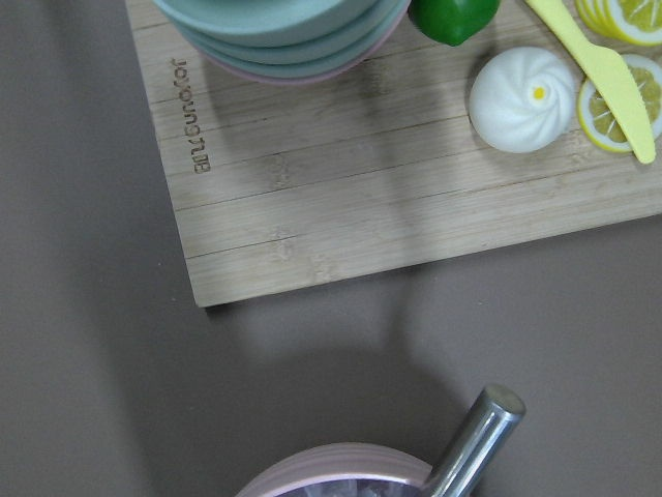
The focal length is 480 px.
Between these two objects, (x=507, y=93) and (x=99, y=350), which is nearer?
(x=507, y=93)

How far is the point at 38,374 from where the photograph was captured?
0.329 meters

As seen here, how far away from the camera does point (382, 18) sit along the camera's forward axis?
0.210 metres

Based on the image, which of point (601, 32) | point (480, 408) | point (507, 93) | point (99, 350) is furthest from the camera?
point (99, 350)

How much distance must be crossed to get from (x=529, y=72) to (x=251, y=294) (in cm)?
20.9

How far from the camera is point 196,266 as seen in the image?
0.307 meters

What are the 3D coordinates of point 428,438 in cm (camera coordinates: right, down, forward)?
(6.8, 13.4, 33.5)

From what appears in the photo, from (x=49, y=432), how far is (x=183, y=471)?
98 millimetres

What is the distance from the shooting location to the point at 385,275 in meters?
0.323

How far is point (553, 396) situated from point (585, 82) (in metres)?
0.209

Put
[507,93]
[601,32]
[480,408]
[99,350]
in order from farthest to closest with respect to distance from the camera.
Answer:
[99,350] → [601,32] → [507,93] → [480,408]

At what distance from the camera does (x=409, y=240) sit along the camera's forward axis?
30.6 centimetres

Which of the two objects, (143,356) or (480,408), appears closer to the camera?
(480,408)

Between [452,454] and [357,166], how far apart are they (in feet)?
0.565

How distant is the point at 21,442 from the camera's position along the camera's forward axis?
33.4cm

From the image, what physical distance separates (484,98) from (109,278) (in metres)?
0.265

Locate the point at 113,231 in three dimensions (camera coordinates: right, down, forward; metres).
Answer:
(-0.146, -0.010, 0.320)

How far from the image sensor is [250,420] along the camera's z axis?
13.12 inches

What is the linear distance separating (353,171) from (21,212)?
0.731 feet

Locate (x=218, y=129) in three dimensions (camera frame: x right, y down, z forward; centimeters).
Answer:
(-7.1, -7.3, 29.8)

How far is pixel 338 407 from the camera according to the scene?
1.091 ft

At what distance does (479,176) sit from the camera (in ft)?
0.992

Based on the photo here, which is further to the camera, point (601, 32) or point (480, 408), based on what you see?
point (601, 32)
